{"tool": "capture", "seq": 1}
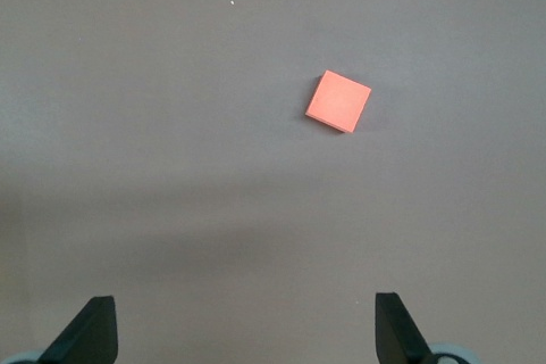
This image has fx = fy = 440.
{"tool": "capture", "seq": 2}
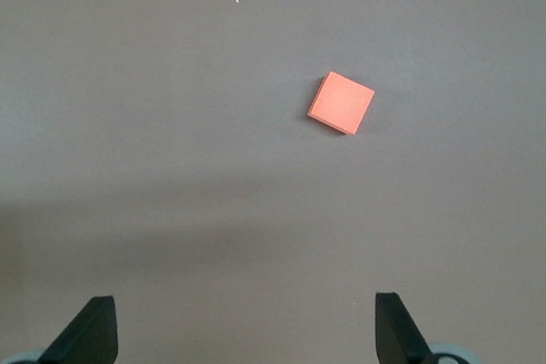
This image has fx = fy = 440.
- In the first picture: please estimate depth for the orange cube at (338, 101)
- about 55.0 centimetres
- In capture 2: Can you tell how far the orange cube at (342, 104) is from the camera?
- about 55.2 centimetres
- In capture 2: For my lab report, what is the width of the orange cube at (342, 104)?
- about 6.5 centimetres
